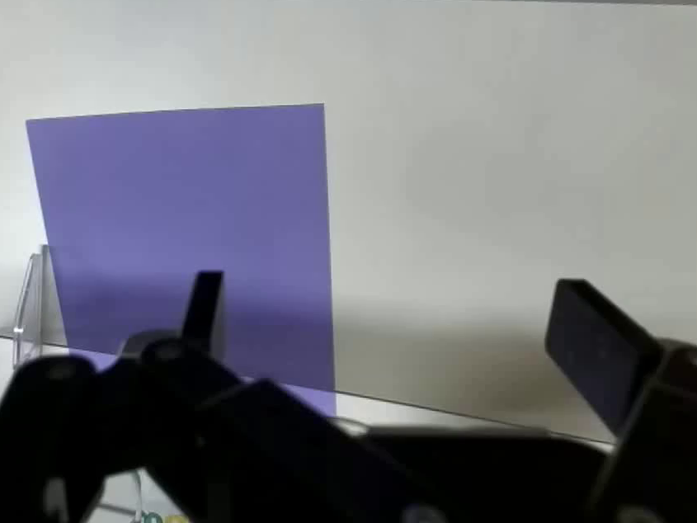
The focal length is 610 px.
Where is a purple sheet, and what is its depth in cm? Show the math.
Location: (191, 201)
Edge pixels: (53, 260), (329, 248)
Size in the image = sqrt((329 - 53)^2 + (260 - 248)^2) = 276 px
Actual size ≈ 25.9 cm
Depth = focal length * actual size / size in the image = 610 * 25.9 / 276 = 57.2 cm
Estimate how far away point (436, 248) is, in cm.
56.7
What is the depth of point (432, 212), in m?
0.556
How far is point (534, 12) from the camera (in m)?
0.500
